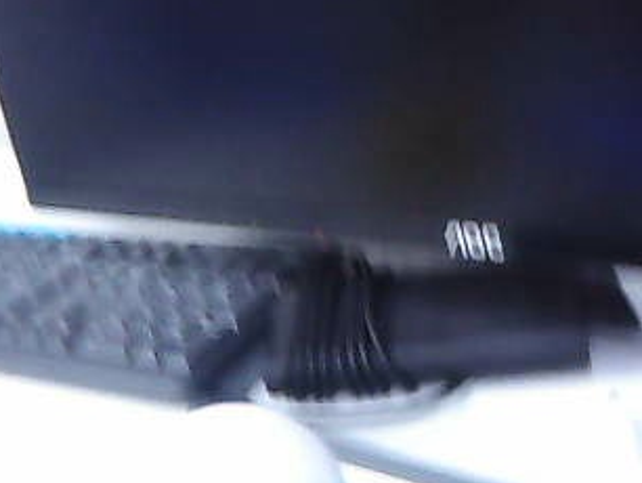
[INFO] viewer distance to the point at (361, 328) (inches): 17.0
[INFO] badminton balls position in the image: not found
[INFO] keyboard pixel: (7, 299)
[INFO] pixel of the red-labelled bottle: red-labelled bottle not visible
